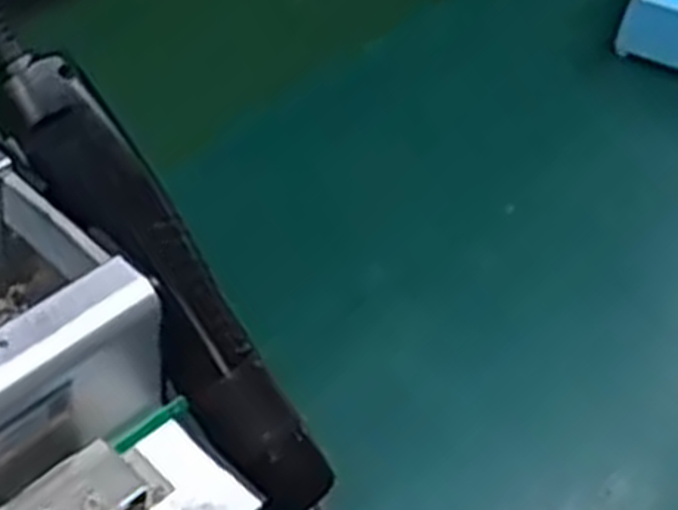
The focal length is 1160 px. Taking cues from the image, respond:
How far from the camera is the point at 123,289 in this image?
387 mm

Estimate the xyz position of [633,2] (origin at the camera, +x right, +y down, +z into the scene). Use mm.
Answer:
(184, -158, 733)

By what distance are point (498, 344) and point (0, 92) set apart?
0.964ft

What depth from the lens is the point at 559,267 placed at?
625 millimetres

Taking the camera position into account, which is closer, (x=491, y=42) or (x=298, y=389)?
(x=298, y=389)

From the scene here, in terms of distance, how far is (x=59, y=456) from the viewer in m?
0.400

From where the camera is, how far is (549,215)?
64.8 cm

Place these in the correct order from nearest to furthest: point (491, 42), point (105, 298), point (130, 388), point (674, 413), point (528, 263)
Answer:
point (105, 298), point (130, 388), point (674, 413), point (528, 263), point (491, 42)

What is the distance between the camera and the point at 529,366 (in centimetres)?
58.2

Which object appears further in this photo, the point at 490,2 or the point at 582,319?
the point at 490,2

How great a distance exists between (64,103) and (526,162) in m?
0.323

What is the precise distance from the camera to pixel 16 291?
462mm

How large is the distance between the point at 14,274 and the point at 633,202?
0.365 m

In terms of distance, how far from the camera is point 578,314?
60.4cm

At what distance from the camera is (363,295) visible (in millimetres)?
625

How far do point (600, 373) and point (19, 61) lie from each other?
0.322 meters

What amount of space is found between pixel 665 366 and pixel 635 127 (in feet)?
0.579

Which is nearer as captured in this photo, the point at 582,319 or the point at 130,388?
the point at 130,388

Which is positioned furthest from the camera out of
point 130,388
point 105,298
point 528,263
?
point 528,263

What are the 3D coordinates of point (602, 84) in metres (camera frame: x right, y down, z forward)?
(0.161, -0.104, 0.716)

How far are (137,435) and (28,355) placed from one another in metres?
0.080

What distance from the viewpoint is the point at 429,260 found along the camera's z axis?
2.064 ft

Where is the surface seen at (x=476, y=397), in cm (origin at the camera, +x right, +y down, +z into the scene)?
(6.9, 7.1, 57.7)
